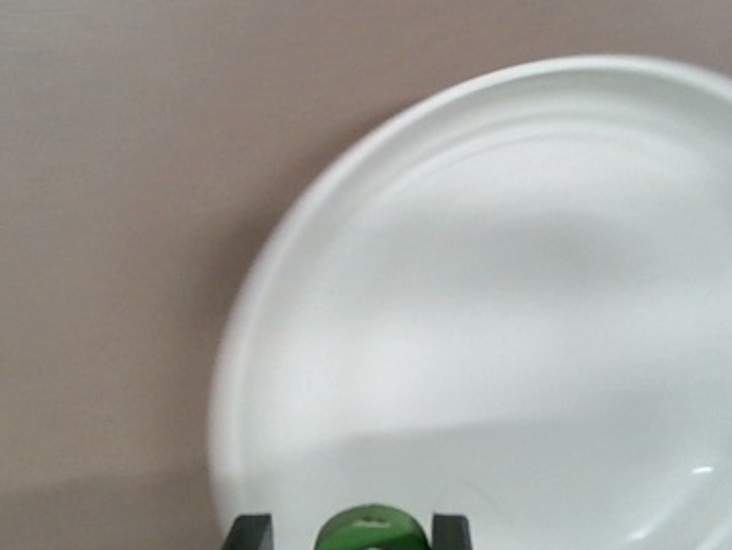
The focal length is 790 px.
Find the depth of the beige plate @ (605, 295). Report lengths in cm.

23.2 cm

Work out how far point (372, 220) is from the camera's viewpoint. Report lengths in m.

0.217 m

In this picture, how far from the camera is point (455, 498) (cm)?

24.1 cm

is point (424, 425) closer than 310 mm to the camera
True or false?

true

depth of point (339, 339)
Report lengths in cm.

22.5 cm

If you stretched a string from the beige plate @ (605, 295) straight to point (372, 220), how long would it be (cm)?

7.5 cm

